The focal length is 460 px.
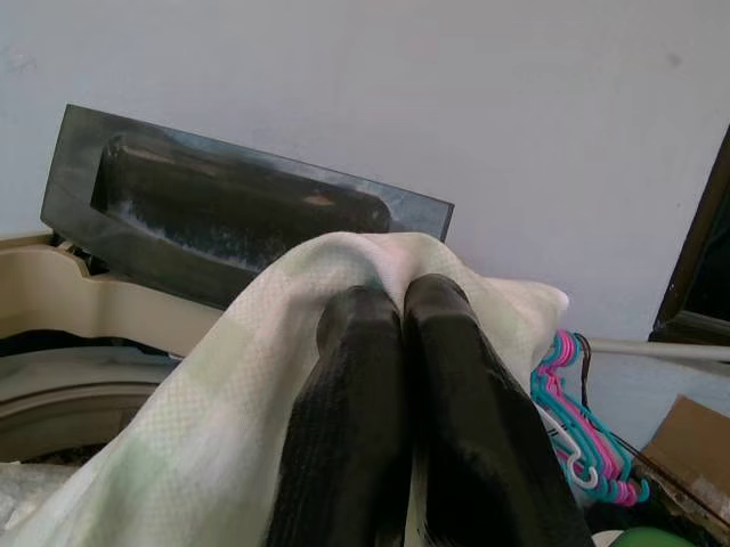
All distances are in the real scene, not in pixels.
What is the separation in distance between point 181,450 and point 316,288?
3.8cm

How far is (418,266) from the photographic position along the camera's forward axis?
0.099m

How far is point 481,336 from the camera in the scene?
72 mm

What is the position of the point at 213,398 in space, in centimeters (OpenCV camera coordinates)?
(-2.7, 2.3, 8.2)

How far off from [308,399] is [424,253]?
4.9 centimetres

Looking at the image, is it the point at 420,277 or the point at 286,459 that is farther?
the point at 420,277

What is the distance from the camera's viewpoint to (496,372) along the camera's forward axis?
2.59 inches

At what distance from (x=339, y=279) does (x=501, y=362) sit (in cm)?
3.8

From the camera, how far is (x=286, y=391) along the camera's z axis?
0.087 m

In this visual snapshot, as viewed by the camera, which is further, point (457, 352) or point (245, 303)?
point (245, 303)

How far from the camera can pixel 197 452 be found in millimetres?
77

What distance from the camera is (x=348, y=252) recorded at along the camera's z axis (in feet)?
0.312

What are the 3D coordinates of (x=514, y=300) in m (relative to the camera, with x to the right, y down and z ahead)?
(0.037, 0.008, 0.114)

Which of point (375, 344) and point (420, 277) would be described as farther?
point (420, 277)

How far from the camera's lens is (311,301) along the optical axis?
95 millimetres

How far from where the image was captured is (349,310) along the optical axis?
79 millimetres

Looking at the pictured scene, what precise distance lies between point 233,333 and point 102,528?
3.7 centimetres

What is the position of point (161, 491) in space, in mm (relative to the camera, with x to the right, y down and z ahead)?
(-34, 37, 75)

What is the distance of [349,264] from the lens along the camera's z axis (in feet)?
0.311
